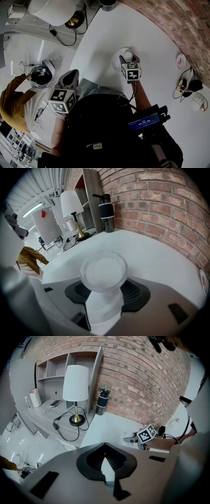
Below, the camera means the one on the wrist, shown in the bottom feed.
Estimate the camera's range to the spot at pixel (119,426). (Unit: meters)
0.462 meters.
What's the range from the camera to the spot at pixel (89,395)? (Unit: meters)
0.379 meters.
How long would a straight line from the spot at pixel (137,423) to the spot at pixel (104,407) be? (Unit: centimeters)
52.2 centimeters.
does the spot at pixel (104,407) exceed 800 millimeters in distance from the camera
No.
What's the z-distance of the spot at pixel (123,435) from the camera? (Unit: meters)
0.374 meters.
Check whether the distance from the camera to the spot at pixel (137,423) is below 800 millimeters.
Yes.
